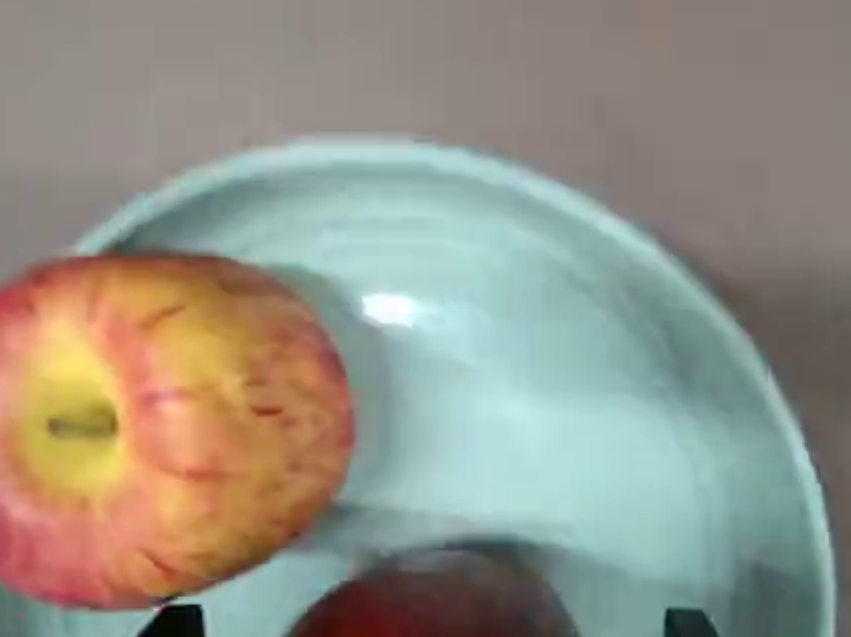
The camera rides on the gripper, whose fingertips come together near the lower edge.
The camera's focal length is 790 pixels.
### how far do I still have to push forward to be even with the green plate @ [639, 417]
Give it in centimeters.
approx. 2.7 cm

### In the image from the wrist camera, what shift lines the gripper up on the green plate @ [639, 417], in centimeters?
right by 4.4 cm, up by 3.6 cm

